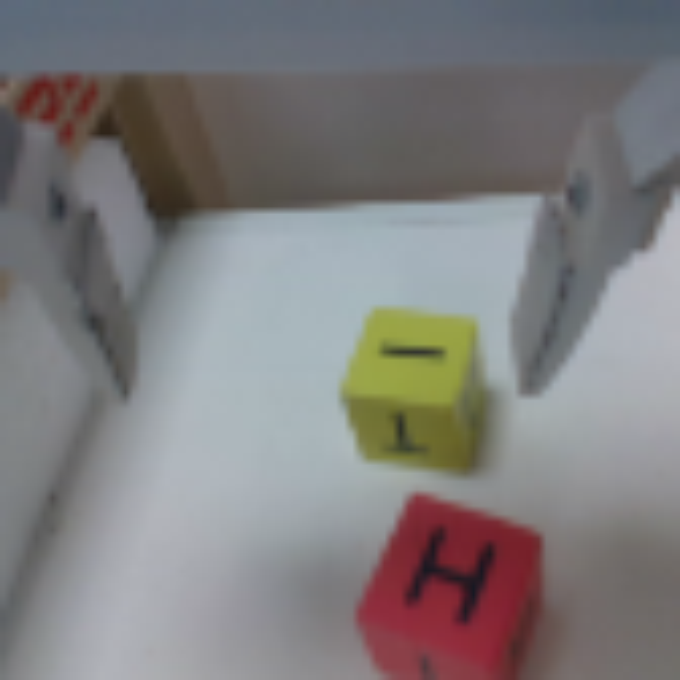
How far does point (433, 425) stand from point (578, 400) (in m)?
0.058

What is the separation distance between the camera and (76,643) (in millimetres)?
250

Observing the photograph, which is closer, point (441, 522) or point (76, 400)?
point (441, 522)

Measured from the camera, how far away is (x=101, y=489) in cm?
28.5

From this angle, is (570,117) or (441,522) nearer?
(441,522)

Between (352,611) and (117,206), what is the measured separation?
18.3cm

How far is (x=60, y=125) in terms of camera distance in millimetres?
291

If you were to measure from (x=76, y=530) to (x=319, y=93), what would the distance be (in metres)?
0.244

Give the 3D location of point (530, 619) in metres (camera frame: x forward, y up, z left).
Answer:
(0.217, -0.071, -0.046)

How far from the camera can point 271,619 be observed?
24.3cm

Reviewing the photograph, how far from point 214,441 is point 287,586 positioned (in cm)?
6.2

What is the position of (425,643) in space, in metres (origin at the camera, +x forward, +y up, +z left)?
(0.195, -0.069, -0.017)

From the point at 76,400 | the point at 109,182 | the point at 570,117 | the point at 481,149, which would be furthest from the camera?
the point at 481,149

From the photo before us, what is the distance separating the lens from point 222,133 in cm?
44.3

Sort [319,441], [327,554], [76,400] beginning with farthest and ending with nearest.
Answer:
[76,400] > [319,441] > [327,554]

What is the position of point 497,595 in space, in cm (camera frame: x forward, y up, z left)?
(19.9, -5.9, -3.5)

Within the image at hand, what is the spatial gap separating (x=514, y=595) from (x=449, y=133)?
0.283m

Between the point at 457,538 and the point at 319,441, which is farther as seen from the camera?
the point at 319,441

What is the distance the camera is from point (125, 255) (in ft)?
1.111

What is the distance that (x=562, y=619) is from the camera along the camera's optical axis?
0.227 m

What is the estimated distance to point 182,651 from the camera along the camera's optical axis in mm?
242

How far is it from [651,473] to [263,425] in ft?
0.408

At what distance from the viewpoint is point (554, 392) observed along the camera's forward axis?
27.6 centimetres
